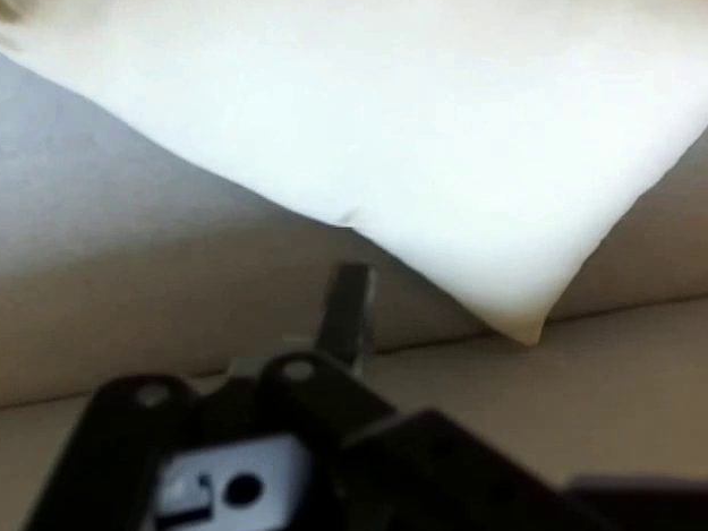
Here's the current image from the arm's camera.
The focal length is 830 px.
The distance between the lens and the point at (95, 248) is 62.5cm.
In the real scene, the point at (179, 281) and the point at (639, 109) are separated by 35.4cm, point to point.
Taking the point at (570, 35) as the reference, the point at (179, 281) is farther away by 19.0cm.
Along the camera's viewing axis, the point at (639, 109) is 46.2cm out.
Going straight from the point at (679, 128) to the point at (600, 457) covers 20.0cm.
